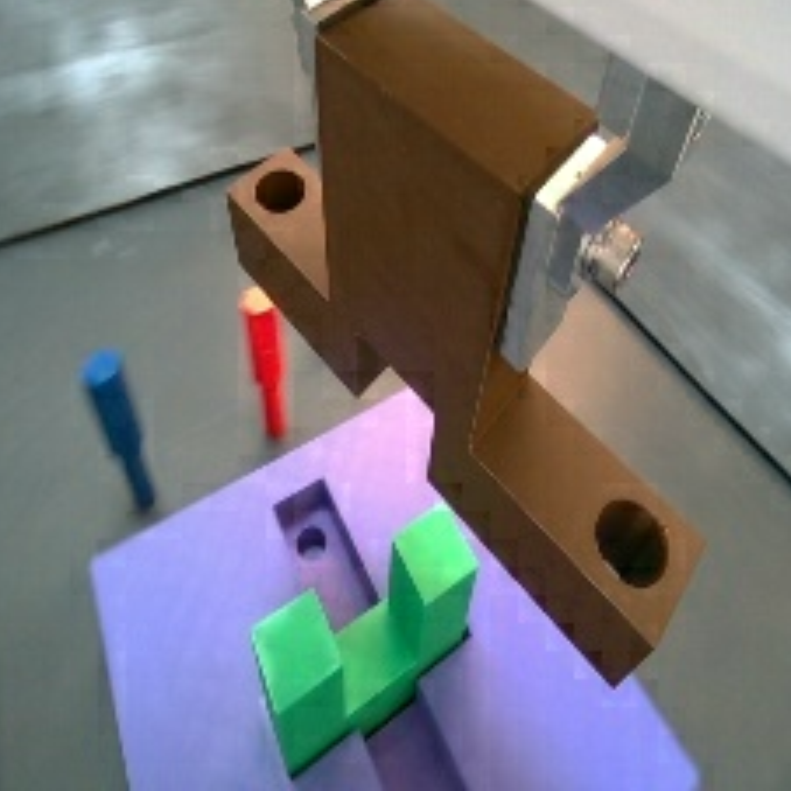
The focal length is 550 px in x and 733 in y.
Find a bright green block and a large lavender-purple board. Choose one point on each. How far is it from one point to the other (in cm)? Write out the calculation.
Bright green block: pixel (432, 565), depth ≈ 25.1 cm
Large lavender-purple board: pixel (516, 705), depth ≈ 27.0 cm
Difference across the image ≈ 7.3 cm
Depth difference = 27.0 - 25.1 = 1.9 cm
Straight-line distance = √(difference across the image² + depth difference²) = √(7.3² + 1.9²) = 7.5 cm
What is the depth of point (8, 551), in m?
0.36
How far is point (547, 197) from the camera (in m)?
0.11
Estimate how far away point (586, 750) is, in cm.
26.0
